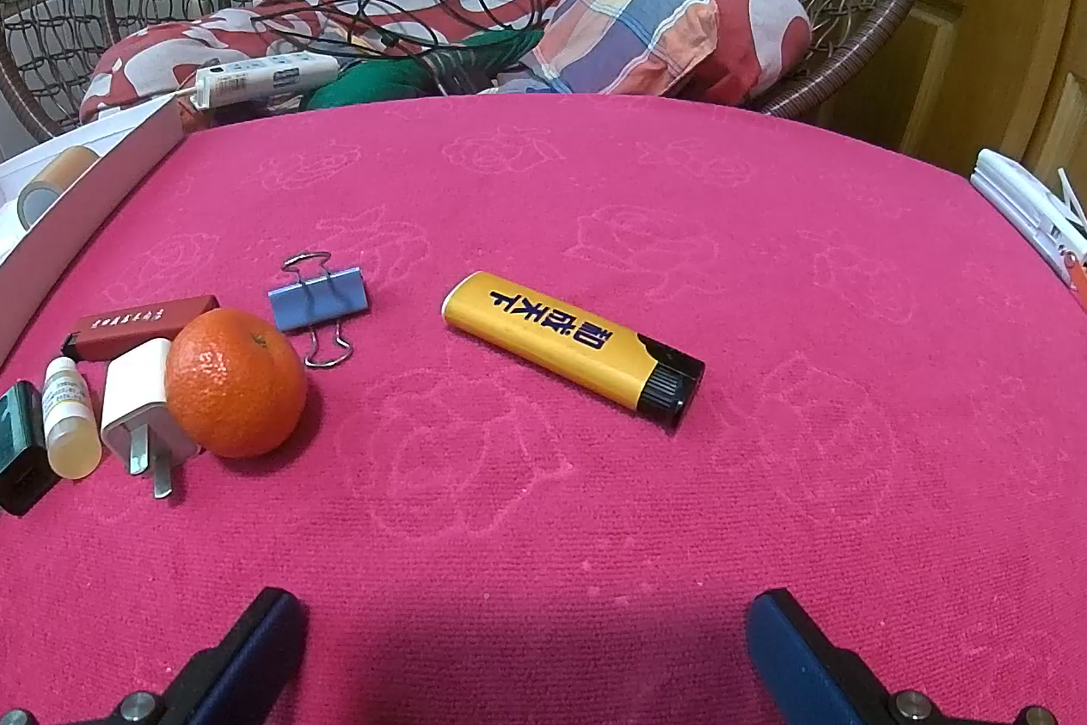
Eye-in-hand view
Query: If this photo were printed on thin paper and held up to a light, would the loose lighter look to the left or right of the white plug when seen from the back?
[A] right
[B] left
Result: B
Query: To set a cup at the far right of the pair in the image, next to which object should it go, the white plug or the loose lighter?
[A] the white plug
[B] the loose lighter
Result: B
